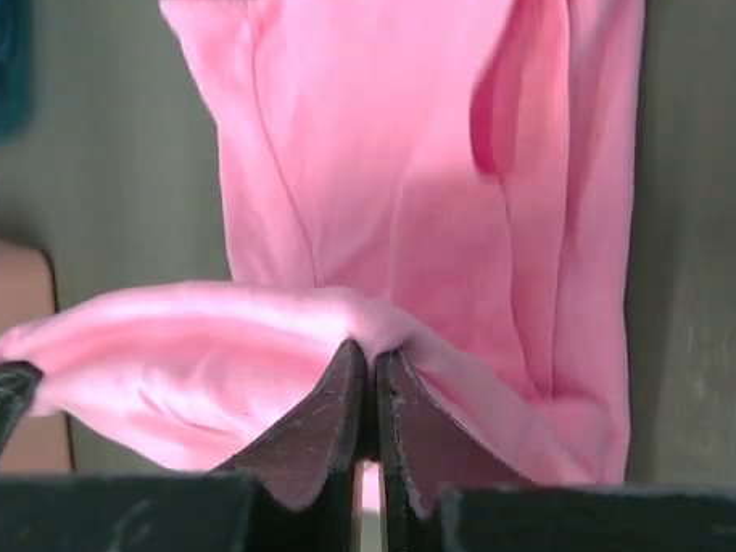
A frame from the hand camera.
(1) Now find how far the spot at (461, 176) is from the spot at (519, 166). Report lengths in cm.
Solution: 2.5
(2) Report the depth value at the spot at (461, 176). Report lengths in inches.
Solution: 10.1
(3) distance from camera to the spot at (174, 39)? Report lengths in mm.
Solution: 401
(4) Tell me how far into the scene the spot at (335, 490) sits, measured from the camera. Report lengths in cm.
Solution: 7.1
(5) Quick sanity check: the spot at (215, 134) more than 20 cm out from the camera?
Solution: yep
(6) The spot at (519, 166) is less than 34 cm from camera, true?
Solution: yep
